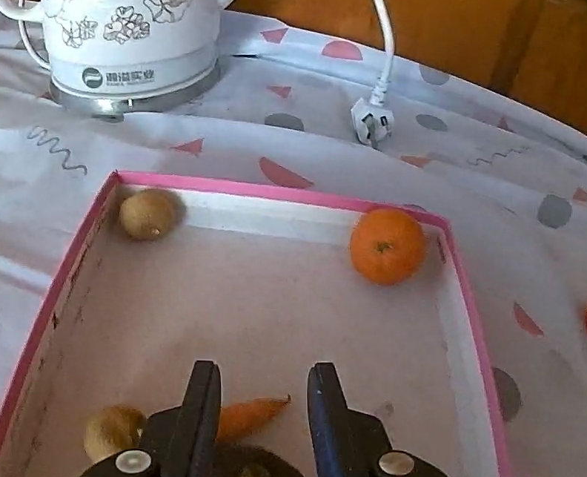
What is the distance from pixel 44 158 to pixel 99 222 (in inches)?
3.61

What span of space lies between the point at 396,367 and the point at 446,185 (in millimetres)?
147

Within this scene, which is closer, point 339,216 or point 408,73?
point 339,216

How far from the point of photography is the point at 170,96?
1.112 feet

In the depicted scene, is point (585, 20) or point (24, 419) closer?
point (24, 419)

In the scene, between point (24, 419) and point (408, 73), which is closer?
point (24, 419)

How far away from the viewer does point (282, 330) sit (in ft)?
0.69

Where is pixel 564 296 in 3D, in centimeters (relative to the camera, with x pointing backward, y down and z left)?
(-27.0, 3.7, -18.6)

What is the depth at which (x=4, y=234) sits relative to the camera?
222mm

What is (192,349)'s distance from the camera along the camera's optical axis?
0.637ft

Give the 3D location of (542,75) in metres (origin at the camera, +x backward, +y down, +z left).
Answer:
(-0.404, -0.171, -0.263)

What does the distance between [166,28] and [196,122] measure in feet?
0.24

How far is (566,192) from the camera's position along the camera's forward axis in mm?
363

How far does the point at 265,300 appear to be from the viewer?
220 mm

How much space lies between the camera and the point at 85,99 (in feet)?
1.04

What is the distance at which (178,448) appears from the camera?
7.8 cm

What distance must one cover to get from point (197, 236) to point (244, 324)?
0.06 metres

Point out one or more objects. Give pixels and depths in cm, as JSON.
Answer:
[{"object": "dimpled orange mandarin", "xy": [386, 246], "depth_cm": 21.8}, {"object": "fuzzy brown kiwi-like fruit", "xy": [148, 214], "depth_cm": 22.2}, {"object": "small orange carrot", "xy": [253, 415], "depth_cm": 16.7}, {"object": "shallow pink-rimmed cardboard tray", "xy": [475, 331], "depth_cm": 19.4}]
